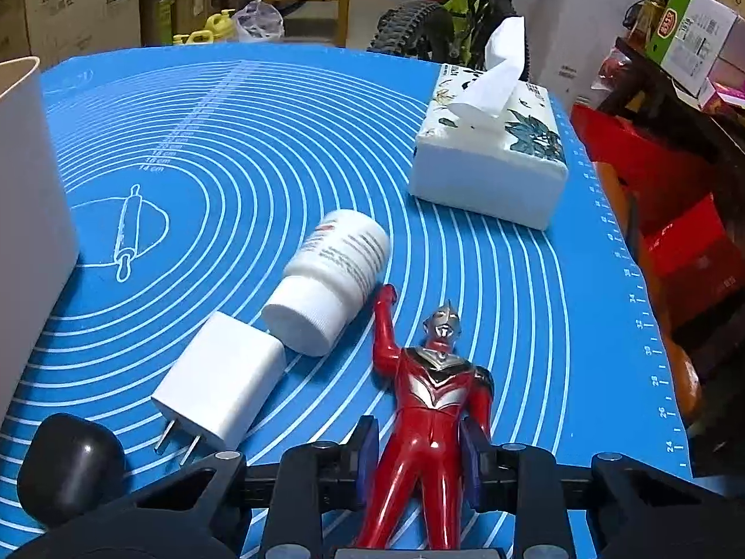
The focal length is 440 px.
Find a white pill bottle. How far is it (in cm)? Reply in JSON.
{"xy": [330, 278], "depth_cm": 16.9}
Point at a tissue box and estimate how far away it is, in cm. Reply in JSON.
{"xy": [509, 171], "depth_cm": 23.6}
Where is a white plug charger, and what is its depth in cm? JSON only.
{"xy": [212, 394], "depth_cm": 14.4}
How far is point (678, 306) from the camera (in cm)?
68.0
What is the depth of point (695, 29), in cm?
59.0
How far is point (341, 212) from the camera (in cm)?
19.0
